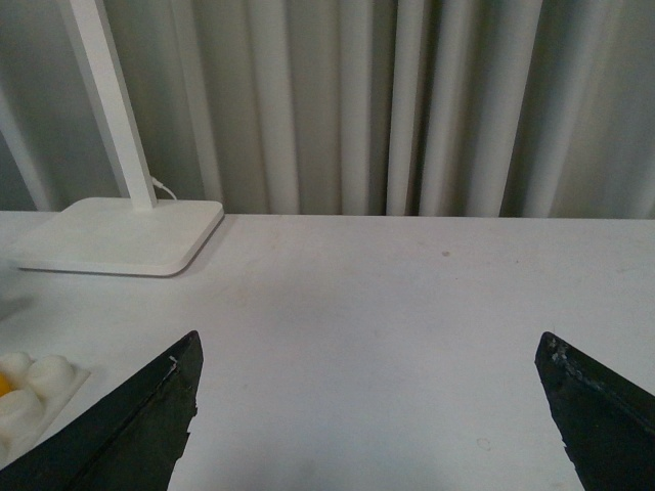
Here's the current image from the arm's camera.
Input: Give me the range from the camera to the surface at 197,471.
Output: roughly 24.9 cm
Input: Estimate depth: the surface at 157,86.
Output: roughly 54.5 cm
Input: Depth reading at the surface at 191,285?
Output: roughly 42.8 cm
Input: For this image, determine the depth of the surface at 346,85.
Output: roughly 50.5 cm
Input: Camera-to-surface at 440,258 range?
Output: roughly 46.9 cm
